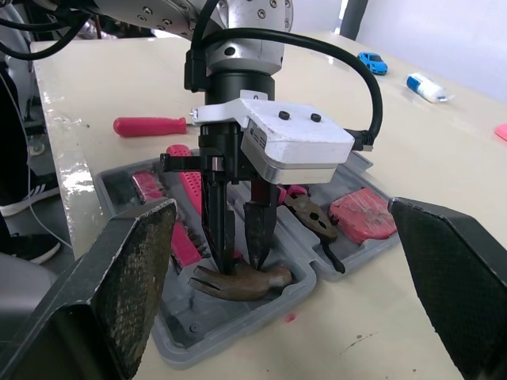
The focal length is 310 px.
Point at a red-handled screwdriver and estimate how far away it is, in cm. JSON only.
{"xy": [150, 124], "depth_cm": 38.3}
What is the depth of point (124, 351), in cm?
6.4
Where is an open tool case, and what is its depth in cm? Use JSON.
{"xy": [182, 336], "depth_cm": 19.2}
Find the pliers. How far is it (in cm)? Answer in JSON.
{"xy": [306, 214], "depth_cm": 28.0}
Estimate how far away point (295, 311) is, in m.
0.221
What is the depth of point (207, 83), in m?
0.199
